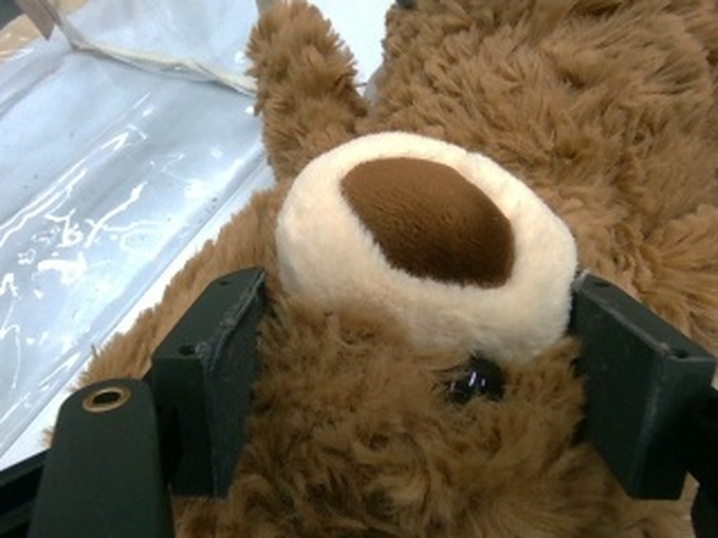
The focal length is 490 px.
From the camera, how far is the spot at x=90, y=122? No need to be exact. Tell me briefly. Answer: Roughly 0.30 m.
Depth estimate for the spot at x=384, y=373, please. No need to be exact. Tell me briefly. Answer: 0.09 m from the camera.
What's the as-the-crow-flies distance from the spot at x=30, y=146 to the spot at x=90, y=122? No need to be exact. Tell me briefly. Answer: Best guess: 0.04 m.
What's farther from the viewpoint: the spot at x=449, y=135 or the spot at x=568, y=431? Tell me briefly. Answer: Looks like the spot at x=449, y=135.
Of the spot at x=425, y=375 and the spot at x=521, y=169, which sits deeper in the scene? Tell me briefly. Answer: Probably the spot at x=521, y=169.
depth of the spot at x=30, y=146
No need to be exact. Tell me briefly. Answer: Approximately 0.29 m.
What is the Euclidean distance between the spot at x=568, y=431 and the spot at x=449, y=135? No need to be exact. Tell me briefly. Answer: My estimate is 0.09 m.
Distance between the spot at x=425, y=375 and the spot at x=521, y=169 please
No need to be exact. Tell me briefly. Answer: Approximately 0.07 m.
